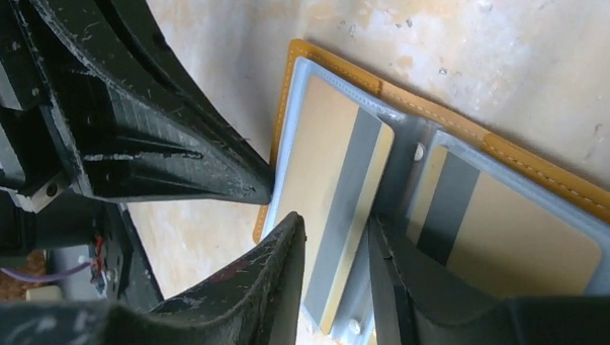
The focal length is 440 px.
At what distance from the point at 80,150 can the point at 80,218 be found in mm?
307

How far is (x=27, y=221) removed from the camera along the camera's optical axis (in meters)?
0.436

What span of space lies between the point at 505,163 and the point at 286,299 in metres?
0.067

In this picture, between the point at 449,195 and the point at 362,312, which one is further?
the point at 362,312

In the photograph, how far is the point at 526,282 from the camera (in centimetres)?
10.3

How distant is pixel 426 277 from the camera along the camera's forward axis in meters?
0.087

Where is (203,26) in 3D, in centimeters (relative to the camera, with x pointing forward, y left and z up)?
(27.3, 6.1, 8.9)

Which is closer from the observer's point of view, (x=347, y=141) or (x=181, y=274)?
(x=347, y=141)

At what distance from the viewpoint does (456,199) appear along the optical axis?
0.391 ft

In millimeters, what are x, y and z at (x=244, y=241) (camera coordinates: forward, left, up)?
(246, 33, -38)

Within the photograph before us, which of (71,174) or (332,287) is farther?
(71,174)

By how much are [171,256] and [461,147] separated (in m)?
0.275

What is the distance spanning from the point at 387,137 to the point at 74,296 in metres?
0.662

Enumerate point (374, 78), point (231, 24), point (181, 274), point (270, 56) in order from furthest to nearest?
point (181, 274), point (231, 24), point (270, 56), point (374, 78)

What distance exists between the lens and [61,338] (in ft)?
0.111

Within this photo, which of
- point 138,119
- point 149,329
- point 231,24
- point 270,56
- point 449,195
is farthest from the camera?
point 231,24

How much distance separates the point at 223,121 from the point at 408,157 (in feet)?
0.302

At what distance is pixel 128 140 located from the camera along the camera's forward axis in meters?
0.199

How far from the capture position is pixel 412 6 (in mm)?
140

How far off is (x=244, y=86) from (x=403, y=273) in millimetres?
168

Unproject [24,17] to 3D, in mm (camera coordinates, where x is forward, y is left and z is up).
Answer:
(156, 95, 53)

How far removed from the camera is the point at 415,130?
134 mm

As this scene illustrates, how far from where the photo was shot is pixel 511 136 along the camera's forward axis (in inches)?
4.47
